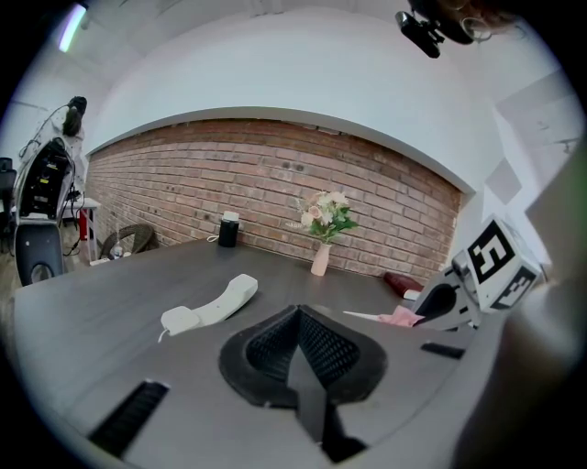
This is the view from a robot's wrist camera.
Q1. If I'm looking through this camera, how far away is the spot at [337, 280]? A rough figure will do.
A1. 53 cm

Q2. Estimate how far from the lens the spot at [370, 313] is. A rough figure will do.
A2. 33 cm

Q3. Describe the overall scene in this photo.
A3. A wide-angle view looks across a dark grey tabletop with a few household items on it, in front of a brick wall with white above. A black gripper reaches in from the bottom, and another device with a black-and-white marker cube is at the right. More equipment stands in the background on the left.

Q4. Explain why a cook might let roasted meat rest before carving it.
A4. Resting helps the meat hold on to more of its juices when it is cut.

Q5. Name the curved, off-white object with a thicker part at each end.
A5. It is a telephone handset.

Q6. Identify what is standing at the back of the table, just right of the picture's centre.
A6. A pink vase of flowers

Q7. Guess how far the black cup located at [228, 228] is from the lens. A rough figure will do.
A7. 57 cm

